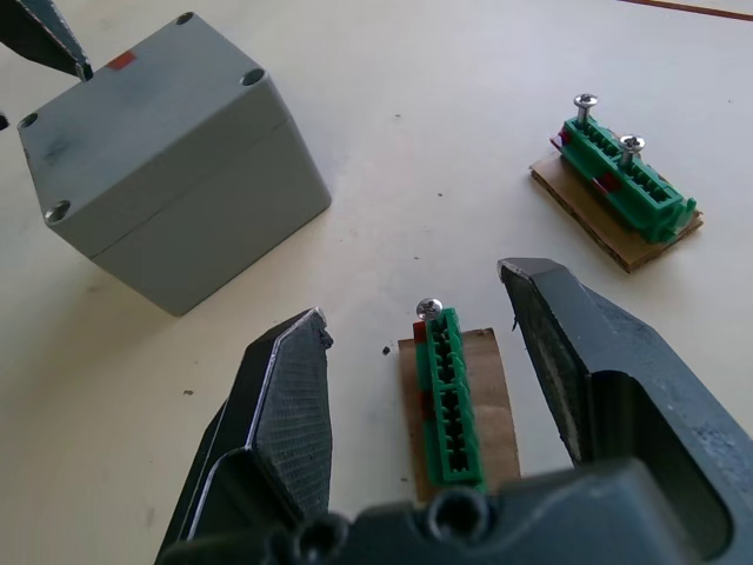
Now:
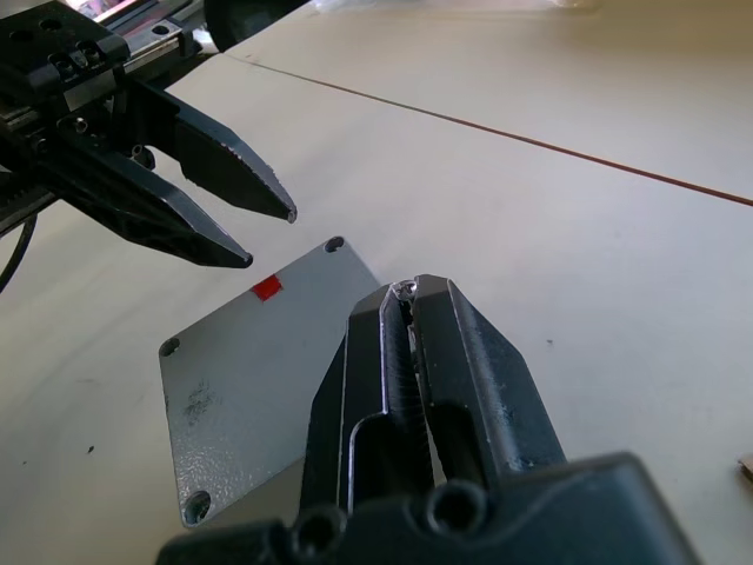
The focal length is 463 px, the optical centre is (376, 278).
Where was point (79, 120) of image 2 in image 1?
out of view
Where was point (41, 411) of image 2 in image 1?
out of view
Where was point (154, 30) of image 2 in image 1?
out of view
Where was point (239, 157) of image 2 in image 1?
out of view
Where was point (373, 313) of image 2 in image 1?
on the gripper
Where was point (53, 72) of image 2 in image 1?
out of view
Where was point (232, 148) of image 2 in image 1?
out of view
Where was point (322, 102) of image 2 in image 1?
out of view
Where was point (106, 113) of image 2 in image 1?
out of view
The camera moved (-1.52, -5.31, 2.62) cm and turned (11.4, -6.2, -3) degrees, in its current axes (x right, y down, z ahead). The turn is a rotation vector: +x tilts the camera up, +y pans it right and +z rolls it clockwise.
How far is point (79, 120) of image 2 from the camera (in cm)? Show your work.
Match in image 1: out of view, so can't triangulate
Depth by eye ≈ 14.8 cm
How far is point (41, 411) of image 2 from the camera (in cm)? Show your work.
Match in image 1: out of view, so can't triangulate
Depth by eye ≈ 23.1 cm
